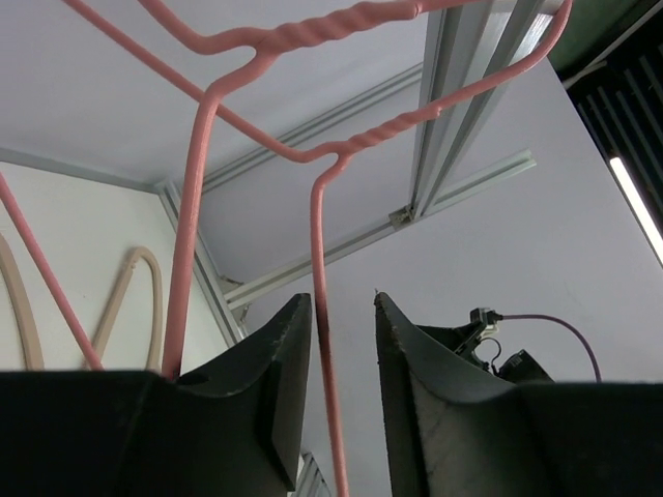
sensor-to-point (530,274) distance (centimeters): 93.3
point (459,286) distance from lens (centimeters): 95.7
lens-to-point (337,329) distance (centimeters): 100.1
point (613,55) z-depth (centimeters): 227.1
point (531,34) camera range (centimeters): 13.5
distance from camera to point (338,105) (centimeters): 97.1
